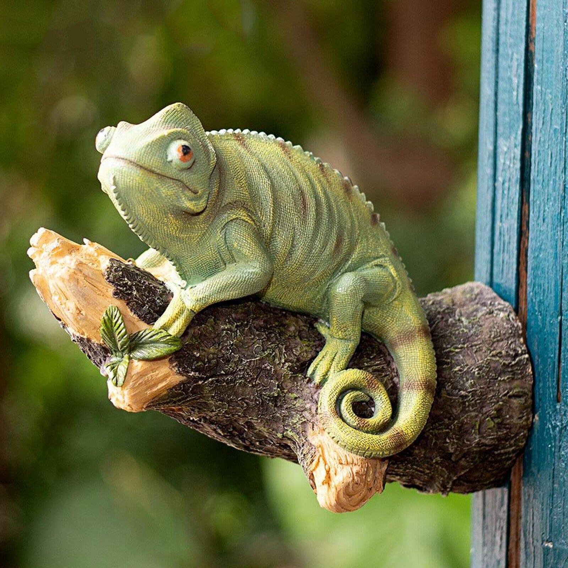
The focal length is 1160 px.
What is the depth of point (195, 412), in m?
0.462
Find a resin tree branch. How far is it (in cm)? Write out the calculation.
Position in the image: (277, 389)
Edges: (42, 298), (526, 430)
Size in pixels = √((526 - 42)² + (430 - 298)²) = 502 px
Actual size ≈ 19.9 cm
Distance = focal length × actual size / size in pixels = 1160 × 19.9 / 502 = 46.0 cm
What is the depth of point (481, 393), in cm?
48.0
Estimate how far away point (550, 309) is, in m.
0.470
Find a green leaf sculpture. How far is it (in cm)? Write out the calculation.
Position in the image: (132, 345)
Edges: (103, 341), (179, 348)
Size in pixels = √((179 - 103)² + (348 - 341)²) = 76 px
Actual size ≈ 2.9 cm
Distance = focal length × actual size / size in pixels = 1160 × 2.9 / 76 = 44.3 cm
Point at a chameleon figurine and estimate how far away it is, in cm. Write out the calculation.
Position in the image: (277, 256)
Edges: (121, 123), (430, 401)
Size in pixels = √((430 - 121)² + (401 - 123)²) = 416 px
Actual size ≈ 16.3 cm
Distance = focal length × actual size / size in pixels = 1160 × 16.3 / 416 = 45.5 cm
